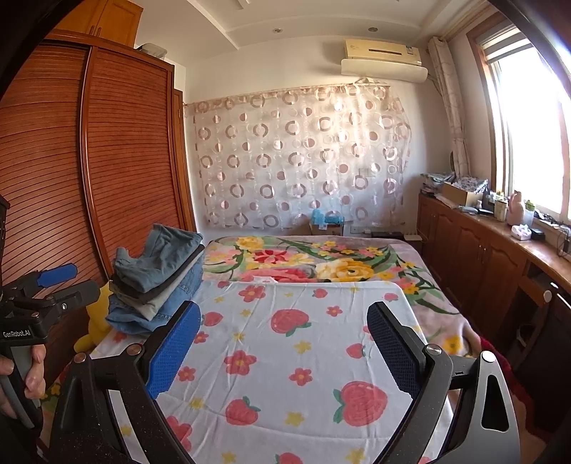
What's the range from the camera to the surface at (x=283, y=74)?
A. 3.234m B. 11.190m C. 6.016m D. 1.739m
D.
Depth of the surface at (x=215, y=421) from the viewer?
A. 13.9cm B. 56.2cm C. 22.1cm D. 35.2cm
C.
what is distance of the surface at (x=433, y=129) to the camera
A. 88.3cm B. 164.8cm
B.
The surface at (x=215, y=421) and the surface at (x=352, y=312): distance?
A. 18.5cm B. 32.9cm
B.
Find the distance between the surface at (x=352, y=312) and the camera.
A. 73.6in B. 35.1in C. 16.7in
C.
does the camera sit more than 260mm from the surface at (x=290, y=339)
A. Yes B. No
A.
